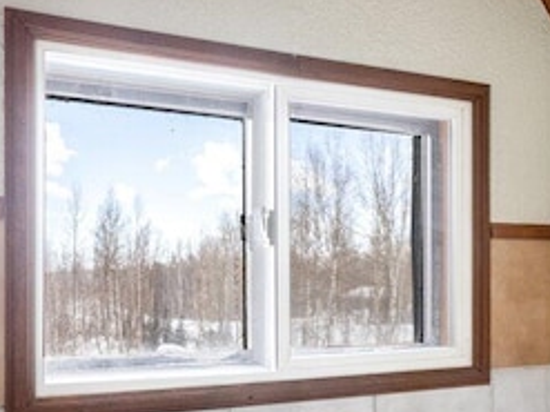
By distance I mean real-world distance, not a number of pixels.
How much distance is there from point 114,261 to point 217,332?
277 mm

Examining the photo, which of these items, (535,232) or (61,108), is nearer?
(61,108)

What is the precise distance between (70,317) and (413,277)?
0.86 metres

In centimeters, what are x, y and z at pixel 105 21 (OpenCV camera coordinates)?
(-33, -36, 149)

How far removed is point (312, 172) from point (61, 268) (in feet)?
2.04

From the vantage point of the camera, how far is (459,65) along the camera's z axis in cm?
181

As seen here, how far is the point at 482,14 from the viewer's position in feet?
6.07

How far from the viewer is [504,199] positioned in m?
1.82

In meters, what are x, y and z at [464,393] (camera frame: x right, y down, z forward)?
(0.48, 0.48, 1.71)

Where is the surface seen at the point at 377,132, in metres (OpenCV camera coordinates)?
(0.27, -0.18, 1.83)

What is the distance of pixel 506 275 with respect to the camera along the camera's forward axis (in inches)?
70.6

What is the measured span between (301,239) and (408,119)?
0.44 metres

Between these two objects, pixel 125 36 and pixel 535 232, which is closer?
pixel 125 36

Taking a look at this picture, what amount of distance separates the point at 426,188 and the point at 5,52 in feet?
3.36

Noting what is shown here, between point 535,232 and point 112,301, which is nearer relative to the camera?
point 112,301

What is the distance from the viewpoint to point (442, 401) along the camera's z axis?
168cm

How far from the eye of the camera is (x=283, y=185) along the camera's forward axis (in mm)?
1632

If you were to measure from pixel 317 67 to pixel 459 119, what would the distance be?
42 centimetres

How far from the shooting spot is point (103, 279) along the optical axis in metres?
1.51

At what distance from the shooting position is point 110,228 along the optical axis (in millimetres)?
1536

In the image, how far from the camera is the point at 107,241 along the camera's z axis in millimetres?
1529
